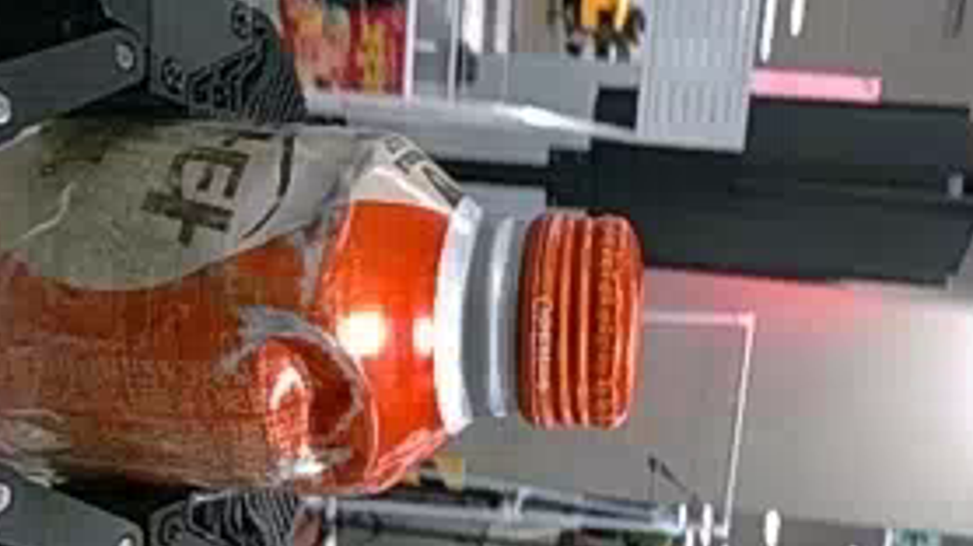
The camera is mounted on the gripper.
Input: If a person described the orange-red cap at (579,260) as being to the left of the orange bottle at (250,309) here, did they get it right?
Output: no
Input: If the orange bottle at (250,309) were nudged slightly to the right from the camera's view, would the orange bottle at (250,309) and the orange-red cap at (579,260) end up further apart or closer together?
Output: closer together
